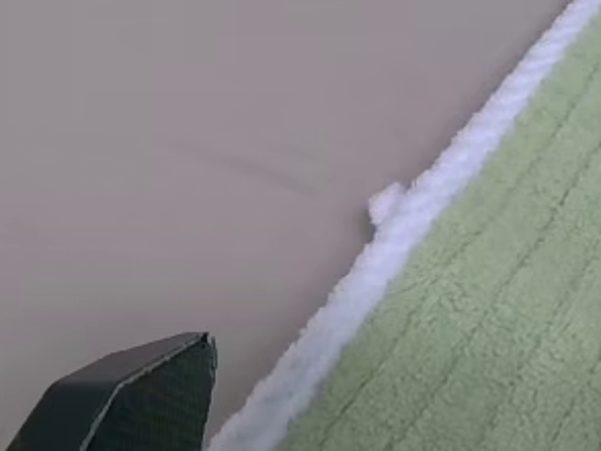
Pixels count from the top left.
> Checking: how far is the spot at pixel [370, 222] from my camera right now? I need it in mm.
190 millimetres
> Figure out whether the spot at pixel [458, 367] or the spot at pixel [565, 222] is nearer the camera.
the spot at pixel [458, 367]
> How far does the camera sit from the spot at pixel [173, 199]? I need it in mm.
206 millimetres
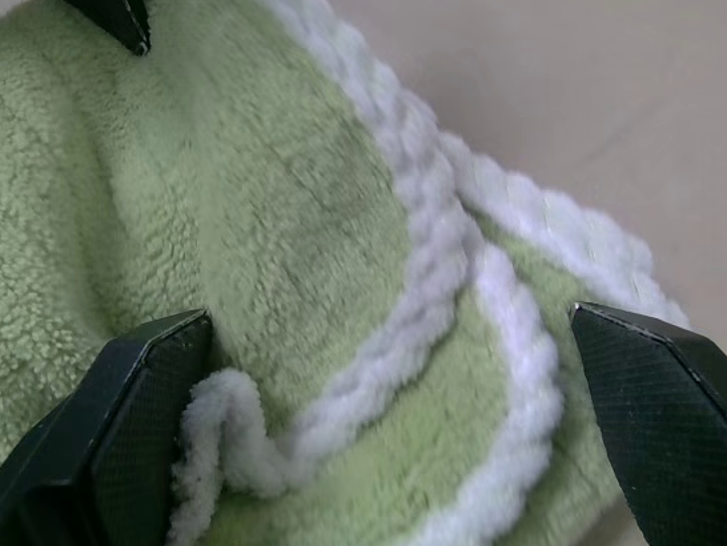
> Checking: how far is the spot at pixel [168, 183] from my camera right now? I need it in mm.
101 millimetres
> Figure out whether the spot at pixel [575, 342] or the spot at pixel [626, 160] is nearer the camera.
the spot at pixel [575, 342]
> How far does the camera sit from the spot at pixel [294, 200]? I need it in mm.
94 millimetres
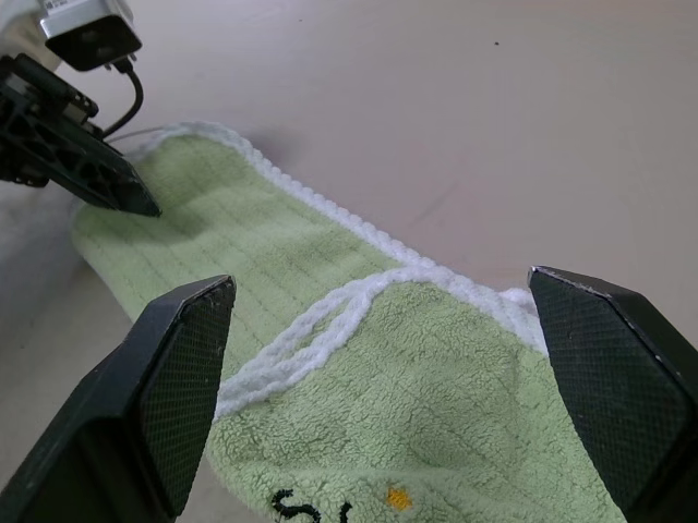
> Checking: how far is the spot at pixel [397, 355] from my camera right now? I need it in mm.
165 millimetres
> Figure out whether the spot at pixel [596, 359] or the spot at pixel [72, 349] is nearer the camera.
the spot at pixel [596, 359]
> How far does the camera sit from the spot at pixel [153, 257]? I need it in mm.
220 millimetres
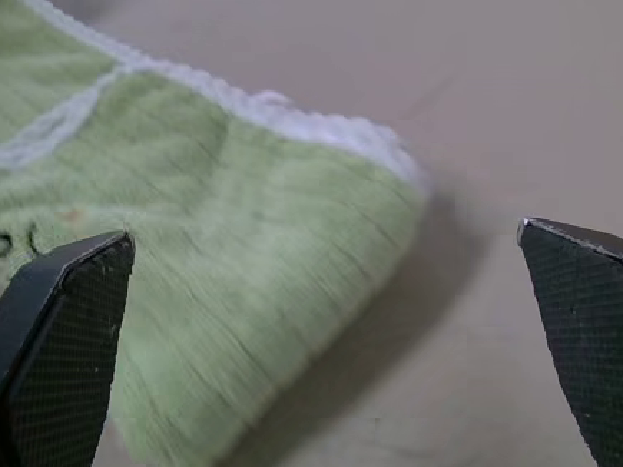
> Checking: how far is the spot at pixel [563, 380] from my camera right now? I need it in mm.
93 millimetres
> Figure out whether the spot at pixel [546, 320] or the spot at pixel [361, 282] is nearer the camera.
the spot at pixel [546, 320]
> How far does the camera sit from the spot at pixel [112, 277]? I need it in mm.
89 millimetres
